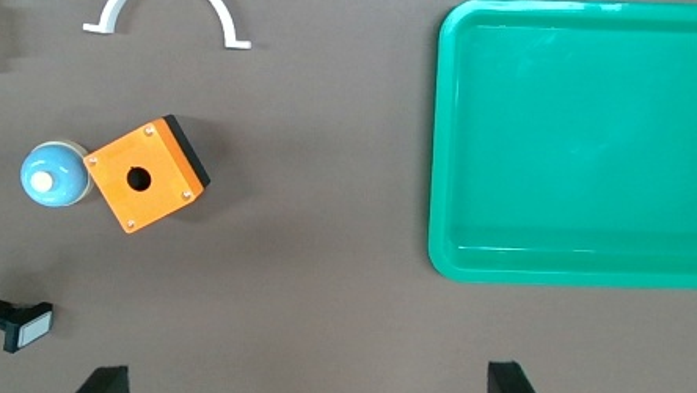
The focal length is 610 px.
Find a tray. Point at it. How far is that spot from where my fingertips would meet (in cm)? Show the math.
Where the fingertips would meet: pixel (309, 374), depth: about 16.4 cm
Tray: pixel (616, 139), depth: about 57.5 cm
Ahead = object depth - fingertip depth = 57.5 - 16.4 = 41.1 cm
Right of the fingertips: about 26.4 cm
Down from the fingertips: about -7.3 cm
Distance = sqrt(ahead^2 + right^2 + down^2) = sqrt(41.1^2 + 26.4^2 + (-7.3)^2) = 49.4 cm
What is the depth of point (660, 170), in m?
0.579
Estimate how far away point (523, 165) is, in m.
0.582
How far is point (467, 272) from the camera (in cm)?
57.5
